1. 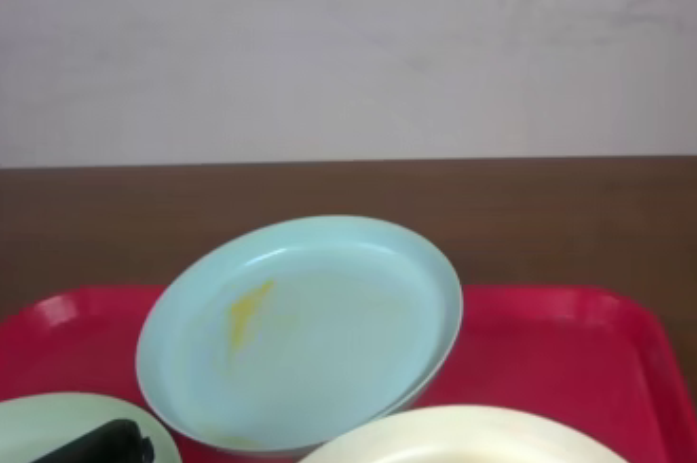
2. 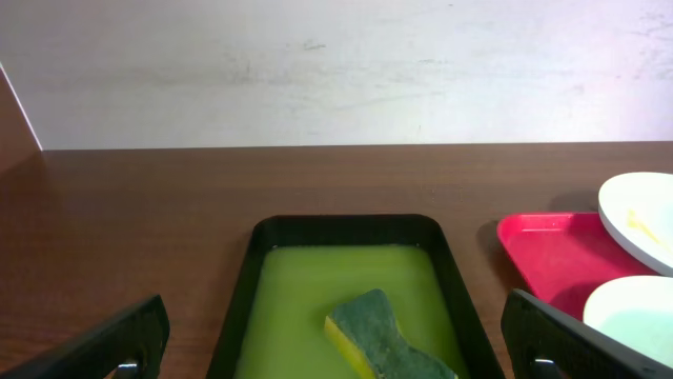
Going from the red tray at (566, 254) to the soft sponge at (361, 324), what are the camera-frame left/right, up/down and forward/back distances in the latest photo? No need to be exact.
Left 229 mm, down 32 mm, back 108 mm
